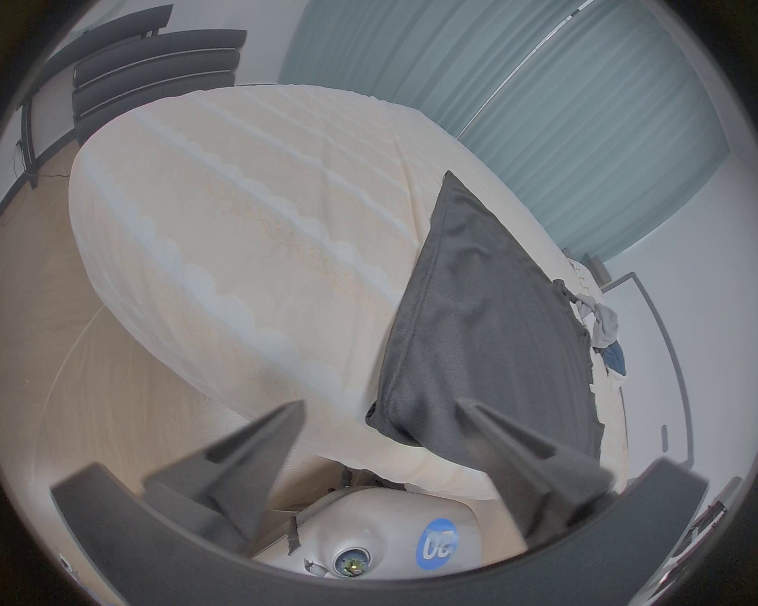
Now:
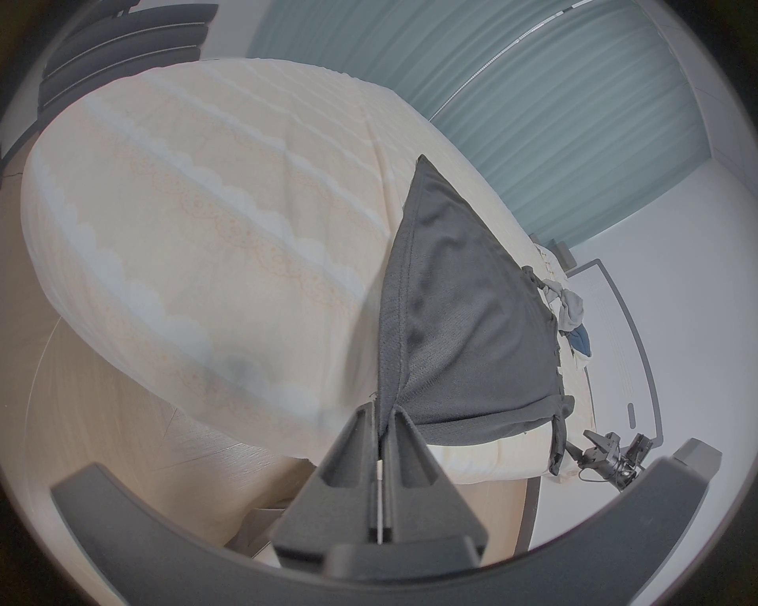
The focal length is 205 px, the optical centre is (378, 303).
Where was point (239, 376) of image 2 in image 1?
[275, 351]
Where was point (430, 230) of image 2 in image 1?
[456, 240]
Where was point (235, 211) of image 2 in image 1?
[280, 216]
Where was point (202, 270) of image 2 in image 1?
[251, 261]
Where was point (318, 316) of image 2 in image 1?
[348, 306]
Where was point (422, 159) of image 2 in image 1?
[449, 174]
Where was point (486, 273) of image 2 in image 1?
[513, 282]
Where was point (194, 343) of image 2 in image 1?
[239, 319]
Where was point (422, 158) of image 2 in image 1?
[448, 173]
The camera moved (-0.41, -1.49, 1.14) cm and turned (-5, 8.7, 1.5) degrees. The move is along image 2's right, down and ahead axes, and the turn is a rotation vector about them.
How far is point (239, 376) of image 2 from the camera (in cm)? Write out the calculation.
In image 1: (275, 351)
Lens distortion: too large to triangulate
Depth ≈ 8.0 cm
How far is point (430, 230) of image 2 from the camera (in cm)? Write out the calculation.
In image 1: (456, 240)
Lens distortion: small
With the camera's turn undone = (456, 240) rotated by (5, -8.7, -1.5) degrees = (422, 222)
Disparity in x = 422 - 430 = -8 px, too small to triangulate
Depth ≈ 22.0 cm
